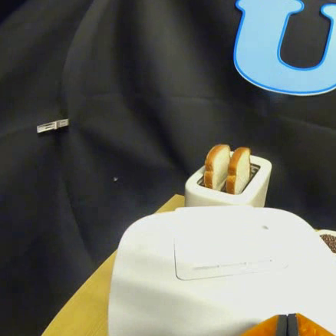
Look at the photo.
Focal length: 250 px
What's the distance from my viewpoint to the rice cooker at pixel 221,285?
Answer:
Estimated at 0.178 m.
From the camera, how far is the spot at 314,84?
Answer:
It's 0.461 m away.
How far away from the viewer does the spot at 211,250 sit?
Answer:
Approximately 0.221 m.
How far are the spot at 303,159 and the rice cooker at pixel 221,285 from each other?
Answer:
I get 0.476 m.
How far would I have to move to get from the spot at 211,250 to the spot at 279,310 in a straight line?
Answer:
I'd say 0.093 m.
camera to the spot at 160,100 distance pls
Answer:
Depth: 0.654 m.
